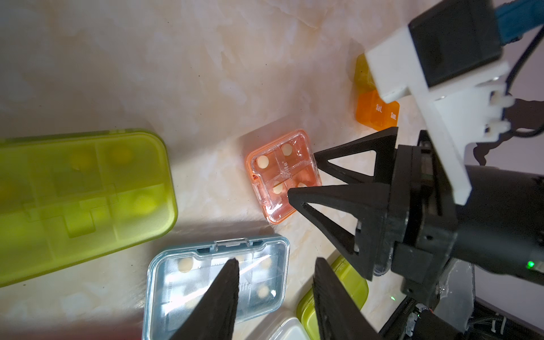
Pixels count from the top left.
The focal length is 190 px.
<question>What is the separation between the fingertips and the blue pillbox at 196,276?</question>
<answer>about 0.083 m</answer>
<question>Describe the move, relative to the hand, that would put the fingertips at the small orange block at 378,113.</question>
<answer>0.134 m right, 0.034 m up and 0.180 m forward</answer>
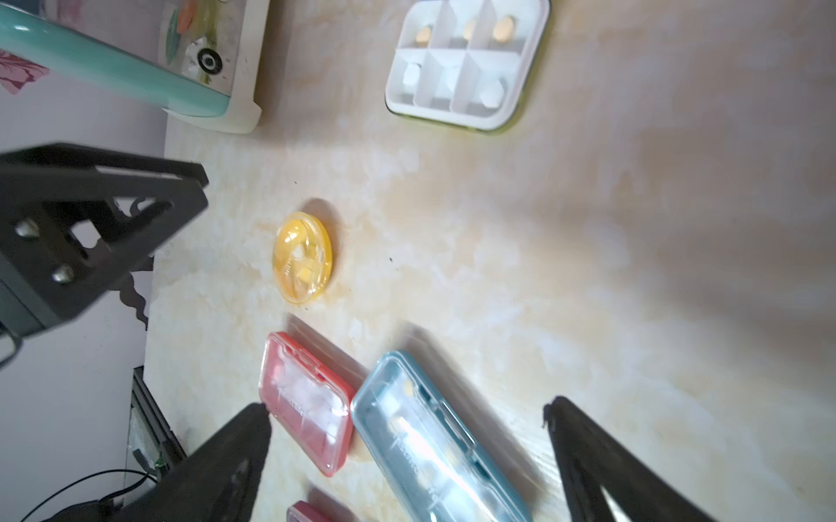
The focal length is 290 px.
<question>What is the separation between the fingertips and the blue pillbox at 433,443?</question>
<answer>about 0.097 m</answer>
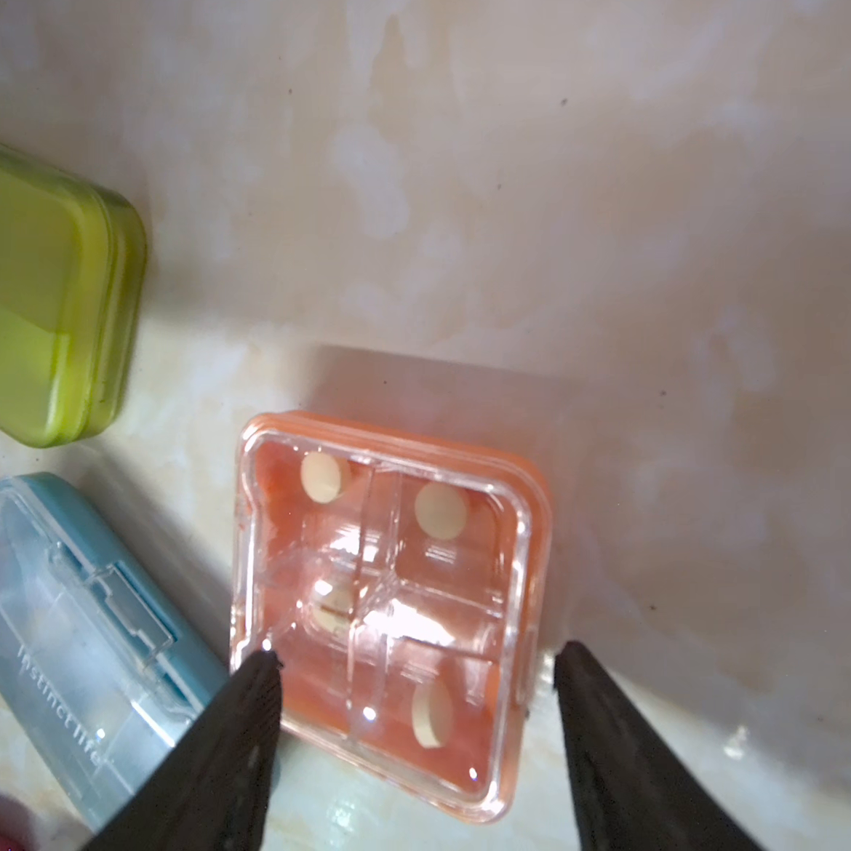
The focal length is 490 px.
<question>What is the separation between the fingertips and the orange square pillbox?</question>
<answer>about 0.019 m</answer>
